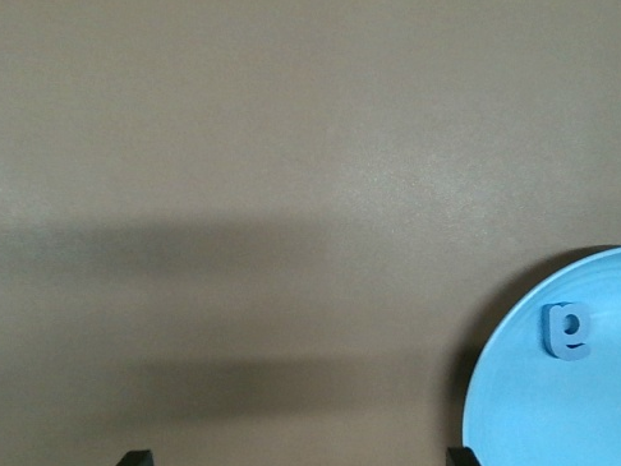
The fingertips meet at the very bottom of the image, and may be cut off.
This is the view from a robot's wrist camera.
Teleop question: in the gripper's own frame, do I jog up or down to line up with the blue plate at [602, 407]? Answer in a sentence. In gripper coordinates, pointing straight at the blue plate at [602, 407] requires the gripper to move down.
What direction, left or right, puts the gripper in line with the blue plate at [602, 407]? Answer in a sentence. In this image, the blue plate sits on the gripper's right.
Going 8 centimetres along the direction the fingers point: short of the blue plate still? yep
